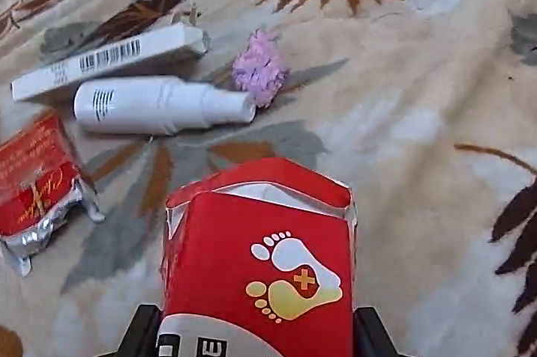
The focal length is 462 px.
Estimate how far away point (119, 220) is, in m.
0.20
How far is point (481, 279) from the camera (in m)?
0.14
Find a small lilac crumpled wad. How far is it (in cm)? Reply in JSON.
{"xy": [259, 68], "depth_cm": 22.4}
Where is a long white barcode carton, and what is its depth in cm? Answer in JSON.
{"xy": [111, 63], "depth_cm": 23.2}
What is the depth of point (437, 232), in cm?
15.2
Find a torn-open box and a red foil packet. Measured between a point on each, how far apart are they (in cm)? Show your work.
Torn-open box: at (262, 321), depth ≈ 10.0 cm
Red foil packet: at (34, 188), depth ≈ 21.1 cm
Gap across the image ≈ 11.6 cm
Depth gap = 21.1 - 10.0 = 11.1 cm
Straight-line distance = √(gap across the image² + depth gap²) = √(11.6² + 11.1²) = 16.1 cm
